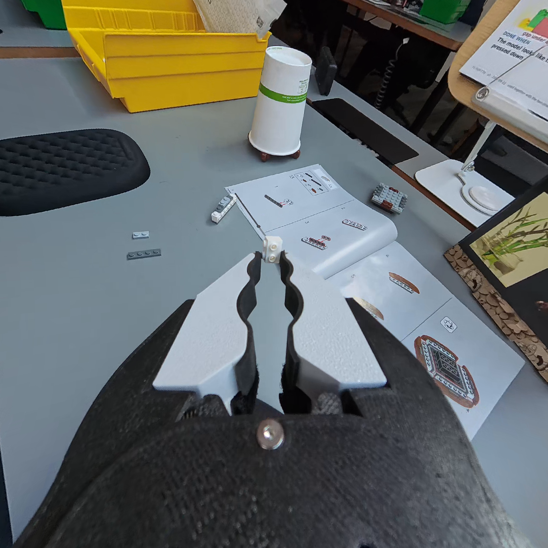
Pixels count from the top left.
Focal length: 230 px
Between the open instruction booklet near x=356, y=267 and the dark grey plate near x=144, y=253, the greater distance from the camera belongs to the open instruction booklet.
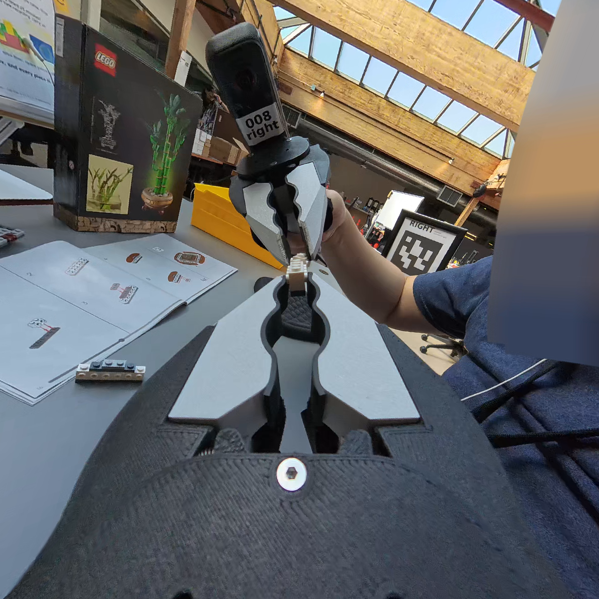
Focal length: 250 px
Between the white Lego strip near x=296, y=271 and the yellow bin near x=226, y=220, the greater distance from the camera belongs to the yellow bin.
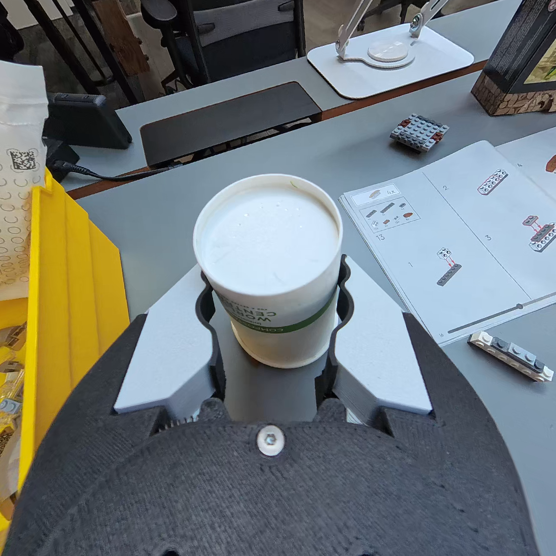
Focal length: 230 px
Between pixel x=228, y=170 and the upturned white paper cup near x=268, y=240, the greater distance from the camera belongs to pixel x=228, y=170.
